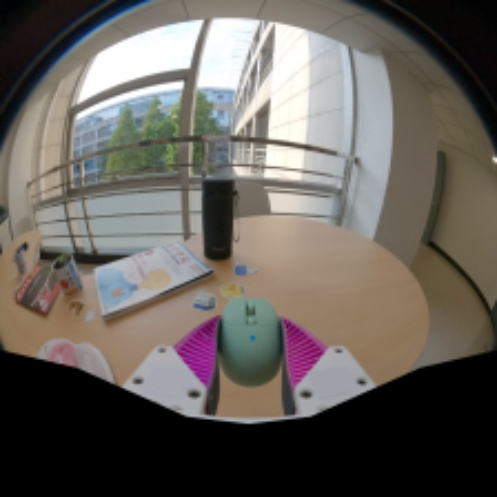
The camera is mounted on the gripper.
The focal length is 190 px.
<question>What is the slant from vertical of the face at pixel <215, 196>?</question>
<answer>6°</answer>
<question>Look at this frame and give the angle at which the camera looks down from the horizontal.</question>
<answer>28°</answer>
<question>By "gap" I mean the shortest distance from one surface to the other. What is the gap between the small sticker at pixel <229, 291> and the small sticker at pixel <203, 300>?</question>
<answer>2.2 centimetres</answer>
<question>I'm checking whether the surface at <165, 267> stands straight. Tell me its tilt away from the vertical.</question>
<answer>89°</answer>
